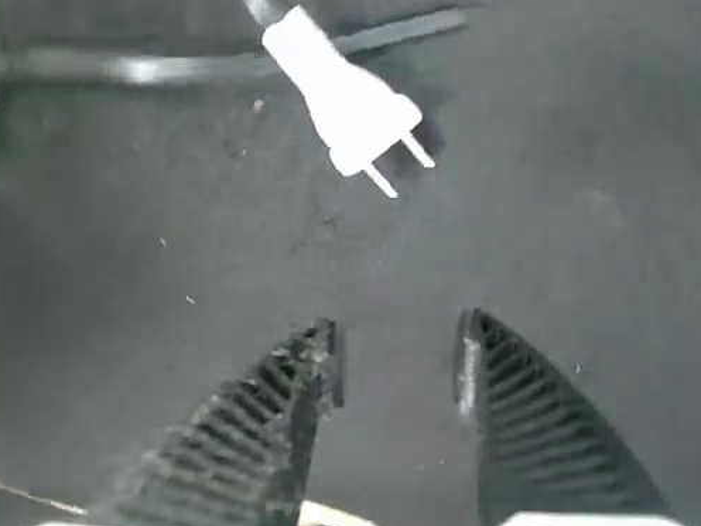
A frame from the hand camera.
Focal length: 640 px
the loose two-prong plug located at (x=348, y=105) depth from viewpoint:
16 cm.
the spot at (x=60, y=37) distance from viewpoint:
17 cm.
camera depth of the spot at (x=3, y=371):
23 cm.
